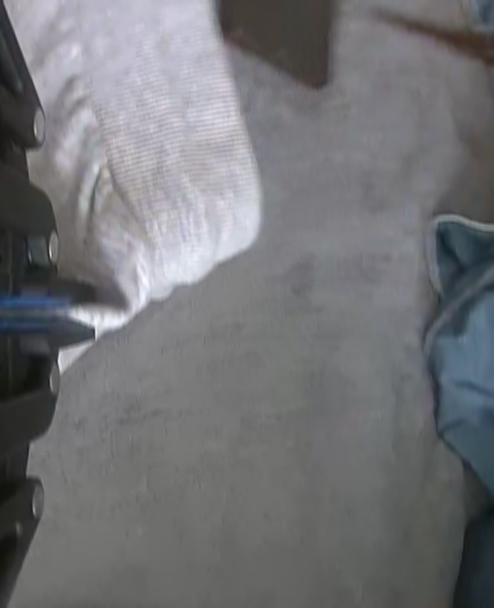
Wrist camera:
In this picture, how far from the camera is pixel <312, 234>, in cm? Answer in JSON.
{"result_cm": 25.7}
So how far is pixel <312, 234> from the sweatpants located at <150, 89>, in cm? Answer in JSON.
{"result_cm": 11.2}
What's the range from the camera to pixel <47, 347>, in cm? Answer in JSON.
{"result_cm": 10.1}
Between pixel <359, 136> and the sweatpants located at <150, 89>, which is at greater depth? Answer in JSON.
{"result": "pixel <359, 136>"}
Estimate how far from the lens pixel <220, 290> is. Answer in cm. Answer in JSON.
{"result_cm": 22.3}
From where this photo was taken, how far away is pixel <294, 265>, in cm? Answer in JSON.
{"result_cm": 24.9}
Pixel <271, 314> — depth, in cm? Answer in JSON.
{"result_cm": 23.9}
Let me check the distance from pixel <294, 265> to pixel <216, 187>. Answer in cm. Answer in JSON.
{"result_cm": 8.4}
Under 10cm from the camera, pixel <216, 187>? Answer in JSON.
{"result": false}
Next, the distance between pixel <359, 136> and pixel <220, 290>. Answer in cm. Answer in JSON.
{"result_cm": 12.8}
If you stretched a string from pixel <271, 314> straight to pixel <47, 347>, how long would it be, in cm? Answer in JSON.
{"result_cm": 14.6}
